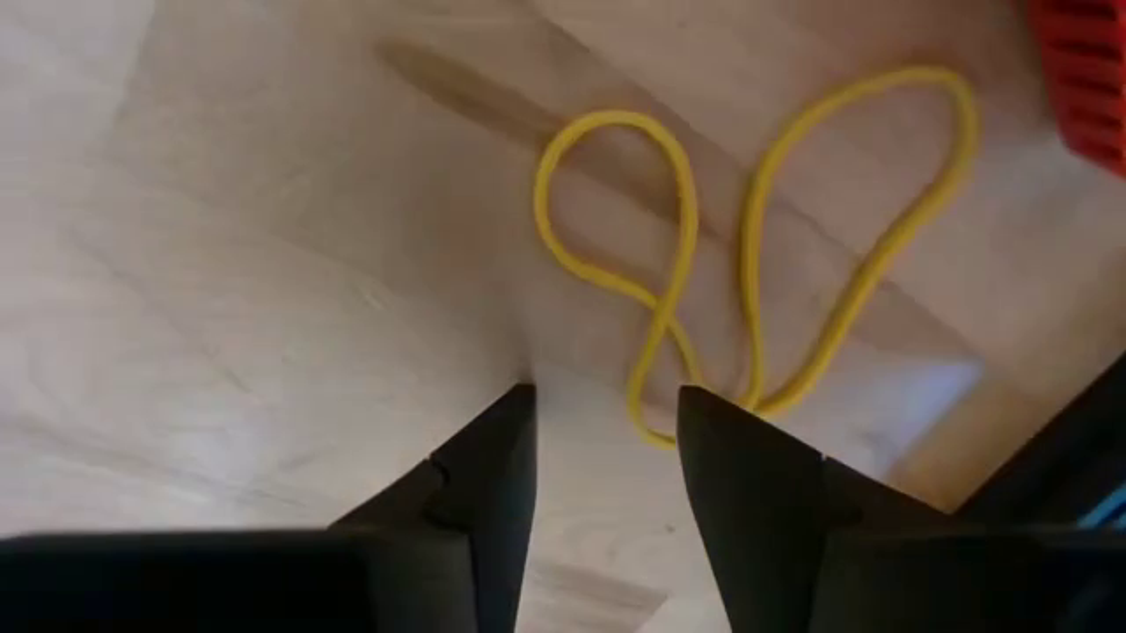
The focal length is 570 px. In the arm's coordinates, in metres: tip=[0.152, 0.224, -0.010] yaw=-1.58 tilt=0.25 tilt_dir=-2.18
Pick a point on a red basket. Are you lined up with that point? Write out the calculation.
Red basket: pixel (1077, 85)
Where the gripper would land: (610, 399)
Gap right in the picture ~ 0.075 m
Gap up in the picture ~ 0.058 m
Picture right, in the arm's axes = (cos(yaw), sin(yaw)) = (cos(-1.58), sin(-1.58)) = (-0.009, -1.000)
Picture up, in the arm's axes = (-sin(yaw), cos(yaw)) = (1.000, -0.009)
Move = gap right * picture right + gap up * picture up = 0.075 * (-0.009, -1.000) + 0.058 * (1.000, -0.009) = (0.057, -0.076) m
Target = tip + move = (0.152, 0.224) + (0.057, -0.076) = (0.209, 0.148) m
Distance to move = sqrt(0.057**2 + (-0.076)**2) = 0.095 m
Lined up (within 0.02 m)? 0.095 >= 0.02, so no
